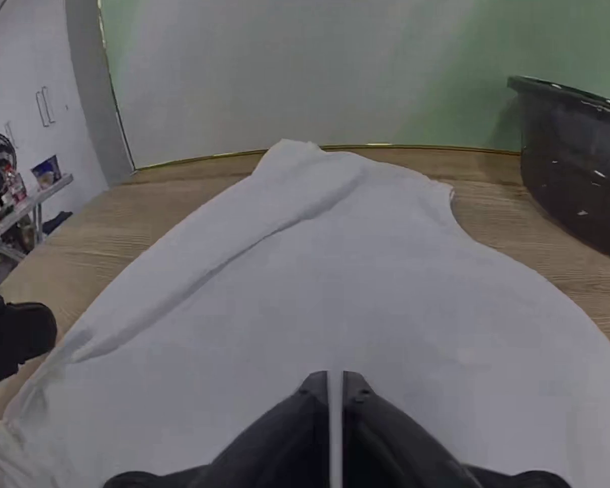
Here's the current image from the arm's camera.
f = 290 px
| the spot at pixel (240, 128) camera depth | 53.9cm |
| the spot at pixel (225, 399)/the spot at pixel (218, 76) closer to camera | the spot at pixel (225, 399) |
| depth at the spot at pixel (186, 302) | 22.2cm |
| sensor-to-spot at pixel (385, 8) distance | 35.8cm |
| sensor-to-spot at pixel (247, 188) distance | 33.8cm |
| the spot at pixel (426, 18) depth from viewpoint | 35.0cm |
